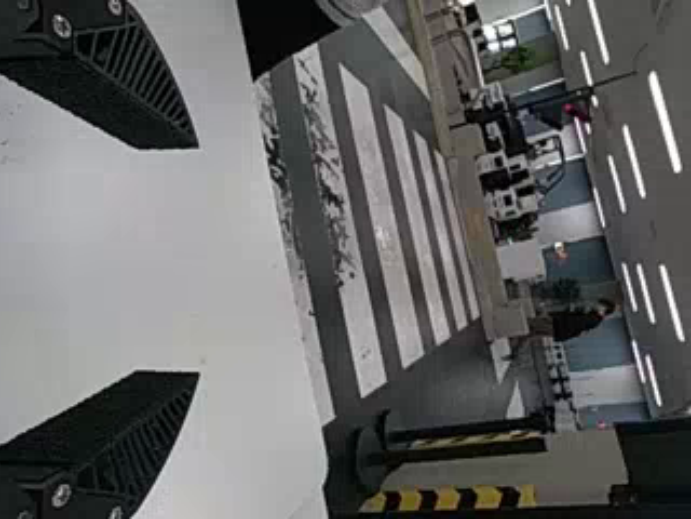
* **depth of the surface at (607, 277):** 13.13 m
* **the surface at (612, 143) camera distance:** 8.85 m
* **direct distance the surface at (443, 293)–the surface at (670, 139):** 3.40 m
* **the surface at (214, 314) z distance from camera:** 0.55 m
